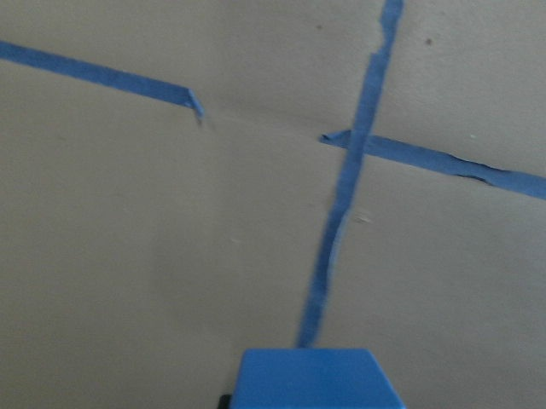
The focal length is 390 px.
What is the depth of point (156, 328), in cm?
22.0
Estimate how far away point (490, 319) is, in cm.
21.1
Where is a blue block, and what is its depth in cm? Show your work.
Position in the image: (277, 378)
Endpoints: (238, 378), (386, 378)
Apparent size = 386 - 238 = 148 px
Real size ≈ 4.9 cm
Depth = focal length × real size / apparent size = 390 × 4.9 / 148 = 12.9 cm
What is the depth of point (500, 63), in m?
0.214
